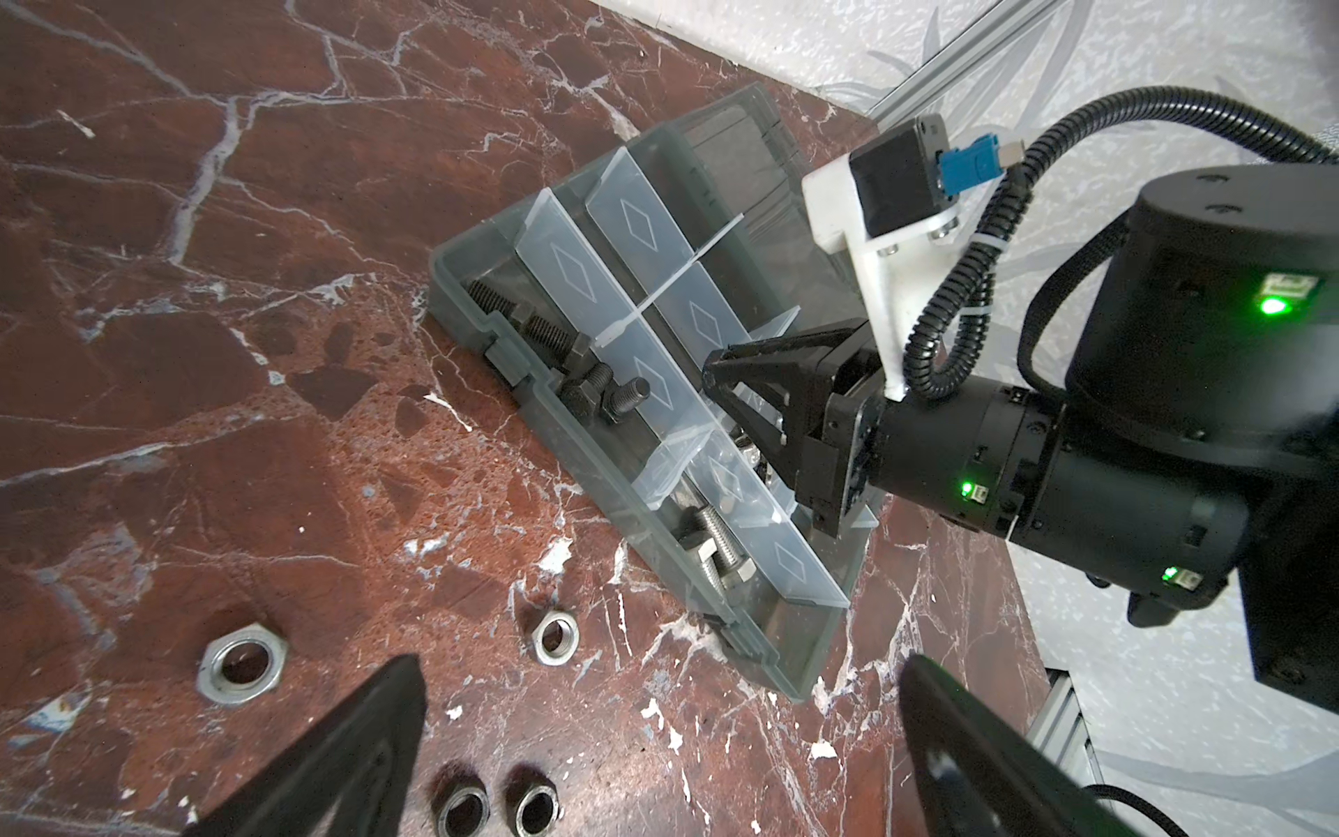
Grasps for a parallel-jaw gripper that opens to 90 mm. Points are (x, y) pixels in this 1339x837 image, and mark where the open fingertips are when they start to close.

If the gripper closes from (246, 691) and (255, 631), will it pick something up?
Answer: No

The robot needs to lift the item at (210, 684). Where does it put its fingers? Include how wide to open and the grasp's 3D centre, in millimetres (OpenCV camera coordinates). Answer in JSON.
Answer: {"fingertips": [[181, 627], [305, 691]], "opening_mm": 47, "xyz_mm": [-159, 86, 177]}

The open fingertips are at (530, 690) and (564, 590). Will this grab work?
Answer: Yes

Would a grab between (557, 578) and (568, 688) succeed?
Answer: Yes

